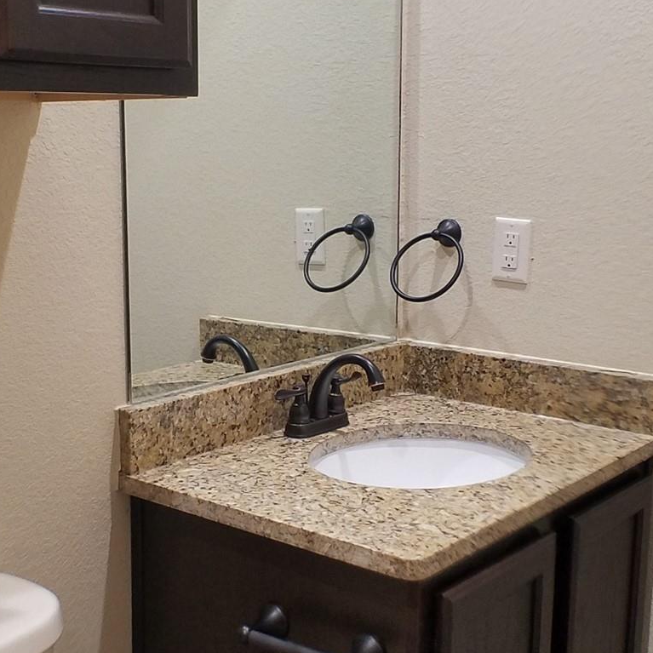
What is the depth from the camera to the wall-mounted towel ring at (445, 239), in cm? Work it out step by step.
Opposite edges: (441, 219), (441, 296)
Actual span across the view ≈ 14.6 cm
Apparent span = 296 - 219 = 77 px
Focal length ≈ 1310 px
Distance from the camera = focal length * actual span / apparent span = 1310 * 14.6 / 77 = 248.4 cm
